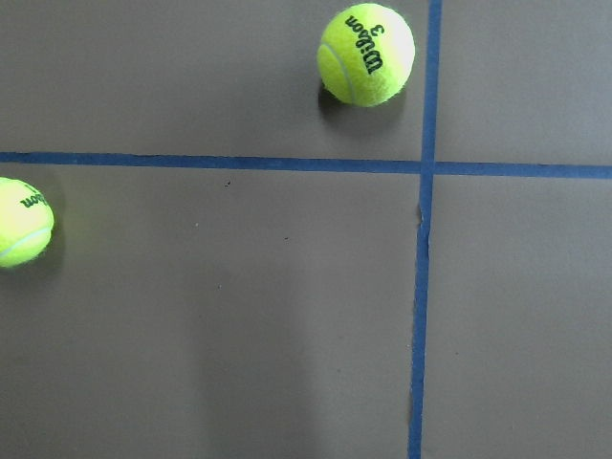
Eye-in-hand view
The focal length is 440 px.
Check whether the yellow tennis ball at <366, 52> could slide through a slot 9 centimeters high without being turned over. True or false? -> True
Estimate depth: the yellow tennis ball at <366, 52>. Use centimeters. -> 28.8
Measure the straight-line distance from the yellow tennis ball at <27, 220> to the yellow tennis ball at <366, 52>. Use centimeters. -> 27.0
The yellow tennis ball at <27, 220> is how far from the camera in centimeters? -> 32.4
